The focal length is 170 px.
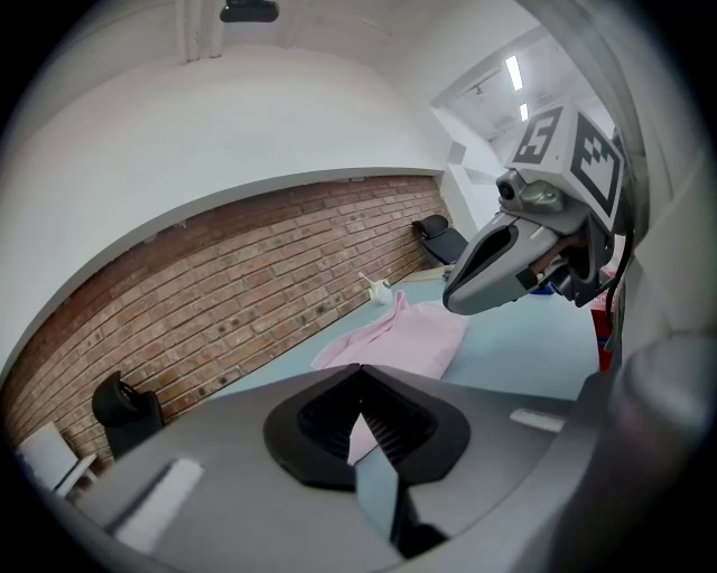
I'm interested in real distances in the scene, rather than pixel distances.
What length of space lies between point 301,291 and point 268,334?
229 mm

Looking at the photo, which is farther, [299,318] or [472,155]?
[472,155]

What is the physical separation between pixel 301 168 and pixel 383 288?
2.069 ft

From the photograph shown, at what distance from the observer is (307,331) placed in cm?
71.2

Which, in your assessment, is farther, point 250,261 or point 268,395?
point 250,261

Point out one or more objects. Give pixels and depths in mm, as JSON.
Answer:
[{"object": "pink garment", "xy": [402, 336], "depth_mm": 315}]

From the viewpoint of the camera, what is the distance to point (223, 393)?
0.47m

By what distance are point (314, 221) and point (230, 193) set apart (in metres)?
0.39

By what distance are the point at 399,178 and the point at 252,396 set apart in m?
1.45

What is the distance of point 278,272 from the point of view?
68.3cm

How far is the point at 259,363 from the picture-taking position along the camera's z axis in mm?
595

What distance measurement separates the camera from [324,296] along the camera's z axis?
30.41 inches

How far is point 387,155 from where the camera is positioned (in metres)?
0.93

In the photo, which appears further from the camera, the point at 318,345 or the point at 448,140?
the point at 448,140

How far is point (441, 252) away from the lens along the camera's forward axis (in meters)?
0.93

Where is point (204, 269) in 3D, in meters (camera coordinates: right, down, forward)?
(-0.605, -0.060, 0.533)

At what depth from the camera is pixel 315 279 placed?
0.76 meters

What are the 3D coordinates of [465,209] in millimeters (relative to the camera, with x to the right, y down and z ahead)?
(1019, -706, 1366)
